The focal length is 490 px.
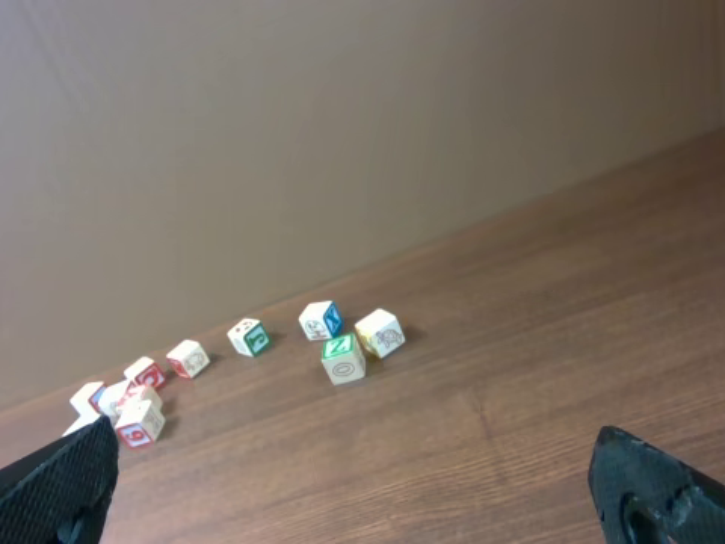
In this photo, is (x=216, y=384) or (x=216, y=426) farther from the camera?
(x=216, y=384)

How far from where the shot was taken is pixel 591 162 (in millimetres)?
616

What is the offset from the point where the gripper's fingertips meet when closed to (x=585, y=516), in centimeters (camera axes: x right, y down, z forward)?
(11.9, 9.4, 16.4)

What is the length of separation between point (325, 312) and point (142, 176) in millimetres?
274

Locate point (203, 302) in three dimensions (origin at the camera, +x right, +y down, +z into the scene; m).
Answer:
(-0.209, 0.041, 0.641)

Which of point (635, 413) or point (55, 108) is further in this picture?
point (55, 108)

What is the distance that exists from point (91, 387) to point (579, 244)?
0.560 metres

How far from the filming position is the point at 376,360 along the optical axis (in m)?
0.450

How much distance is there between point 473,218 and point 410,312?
7.55 inches

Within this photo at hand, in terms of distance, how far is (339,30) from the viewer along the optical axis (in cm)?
52.6

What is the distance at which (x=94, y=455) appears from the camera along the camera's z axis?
8.6 cm

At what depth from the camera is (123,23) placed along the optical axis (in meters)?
0.502

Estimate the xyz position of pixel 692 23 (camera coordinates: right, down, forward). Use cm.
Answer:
(37.7, -28.4, 55.8)

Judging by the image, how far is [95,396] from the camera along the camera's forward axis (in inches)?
21.44

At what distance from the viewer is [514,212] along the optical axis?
2.036 feet

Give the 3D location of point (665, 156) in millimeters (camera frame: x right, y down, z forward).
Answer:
(371, -142, 601)

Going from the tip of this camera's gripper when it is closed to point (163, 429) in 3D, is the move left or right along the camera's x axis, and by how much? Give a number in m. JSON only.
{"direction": "left", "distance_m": 0.194}

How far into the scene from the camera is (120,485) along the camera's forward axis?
426 millimetres

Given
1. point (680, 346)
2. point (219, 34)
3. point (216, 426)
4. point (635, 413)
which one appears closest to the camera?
point (635, 413)

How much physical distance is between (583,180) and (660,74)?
0.145m

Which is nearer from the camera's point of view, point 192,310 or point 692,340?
point 692,340

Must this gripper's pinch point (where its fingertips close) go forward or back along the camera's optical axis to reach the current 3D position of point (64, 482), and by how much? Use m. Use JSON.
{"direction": "back", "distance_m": 0.018}

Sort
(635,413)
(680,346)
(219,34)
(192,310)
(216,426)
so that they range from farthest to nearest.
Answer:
1. (192,310)
2. (219,34)
3. (216,426)
4. (680,346)
5. (635,413)

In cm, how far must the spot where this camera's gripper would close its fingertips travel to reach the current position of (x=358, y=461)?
27.5

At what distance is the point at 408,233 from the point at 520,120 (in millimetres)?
190

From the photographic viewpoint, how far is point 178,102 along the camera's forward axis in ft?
1.768

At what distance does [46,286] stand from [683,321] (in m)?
0.683
